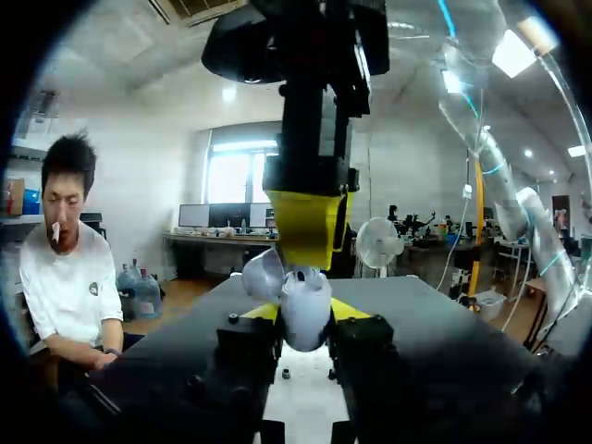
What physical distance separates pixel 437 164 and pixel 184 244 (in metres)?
4.339

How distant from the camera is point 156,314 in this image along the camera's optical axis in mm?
1324

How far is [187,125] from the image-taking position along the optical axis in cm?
250.7

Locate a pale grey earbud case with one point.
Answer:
(305,307)

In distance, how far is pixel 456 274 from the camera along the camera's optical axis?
49.80 inches

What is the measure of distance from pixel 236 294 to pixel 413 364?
45.3cm

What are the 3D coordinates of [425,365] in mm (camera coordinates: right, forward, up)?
(175, 187, -204)

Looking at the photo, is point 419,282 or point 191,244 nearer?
point 419,282

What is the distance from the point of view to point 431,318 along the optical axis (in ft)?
1.056

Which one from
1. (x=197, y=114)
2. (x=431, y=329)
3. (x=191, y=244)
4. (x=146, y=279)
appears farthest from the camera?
(x=191, y=244)

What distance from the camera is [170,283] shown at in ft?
7.340

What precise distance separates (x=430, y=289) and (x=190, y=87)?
2918 millimetres

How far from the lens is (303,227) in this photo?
0.072 m

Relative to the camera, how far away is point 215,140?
9.629 ft

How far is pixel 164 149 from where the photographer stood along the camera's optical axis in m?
2.172

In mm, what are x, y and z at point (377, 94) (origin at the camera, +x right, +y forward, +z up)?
(1051, 2190, 1890)

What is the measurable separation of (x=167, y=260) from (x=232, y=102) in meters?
2.490

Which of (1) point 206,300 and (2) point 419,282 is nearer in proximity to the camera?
(1) point 206,300
